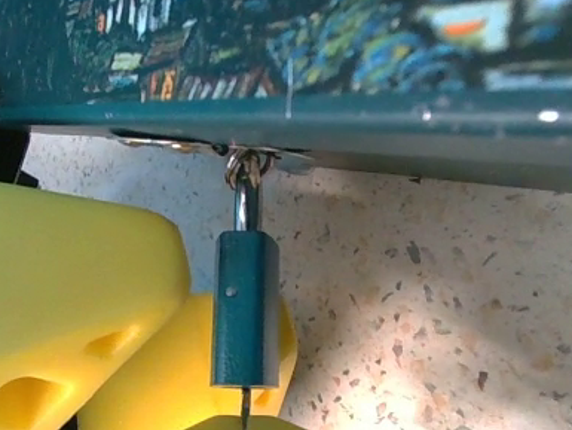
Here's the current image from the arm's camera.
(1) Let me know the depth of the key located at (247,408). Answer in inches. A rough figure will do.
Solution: 4in
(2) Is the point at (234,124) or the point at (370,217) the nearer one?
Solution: the point at (234,124)
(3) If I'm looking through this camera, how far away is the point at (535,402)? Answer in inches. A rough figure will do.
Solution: 4in
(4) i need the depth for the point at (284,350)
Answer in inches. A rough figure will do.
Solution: 4in
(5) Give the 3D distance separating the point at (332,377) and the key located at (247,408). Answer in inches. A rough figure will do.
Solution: 2in
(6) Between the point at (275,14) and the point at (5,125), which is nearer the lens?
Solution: the point at (275,14)
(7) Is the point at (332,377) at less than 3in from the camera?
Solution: no
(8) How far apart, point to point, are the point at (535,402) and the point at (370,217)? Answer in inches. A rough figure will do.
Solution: 2in
